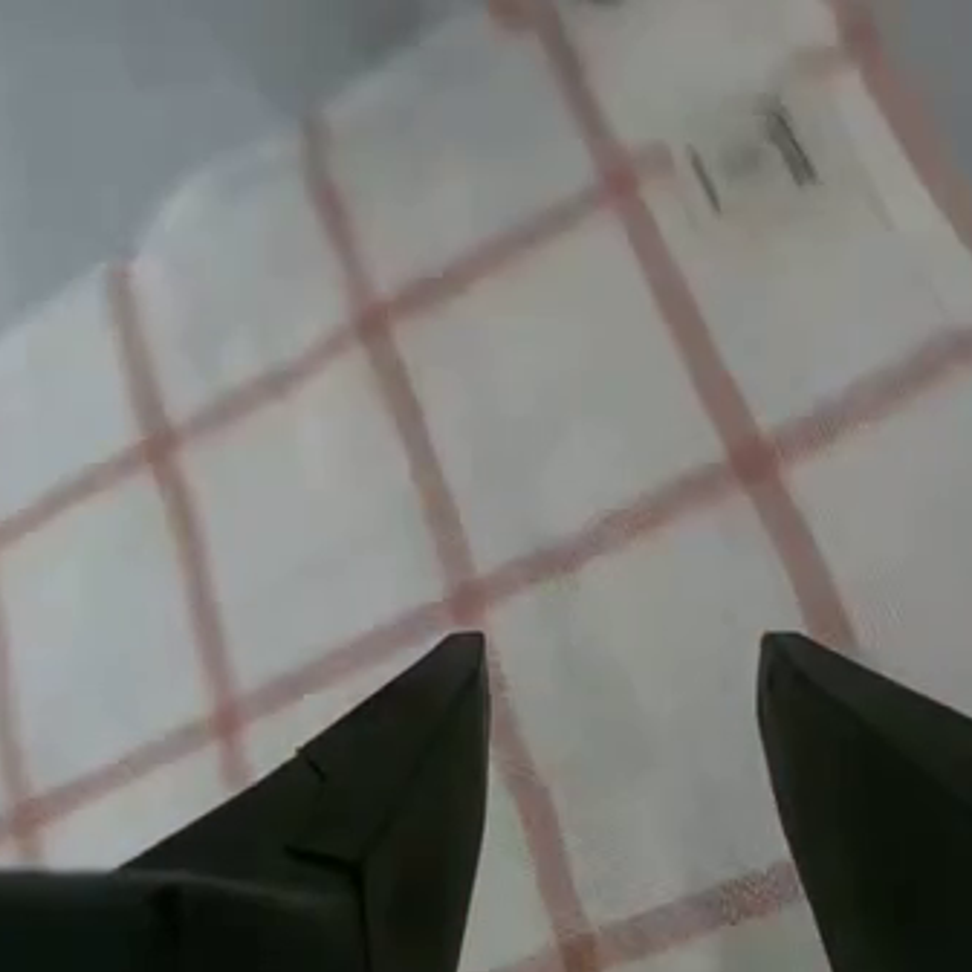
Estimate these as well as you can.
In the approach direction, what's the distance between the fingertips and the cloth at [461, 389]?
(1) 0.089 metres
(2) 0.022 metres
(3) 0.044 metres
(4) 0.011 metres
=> (1)
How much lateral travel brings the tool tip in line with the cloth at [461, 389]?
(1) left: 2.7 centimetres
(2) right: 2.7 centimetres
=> (1)
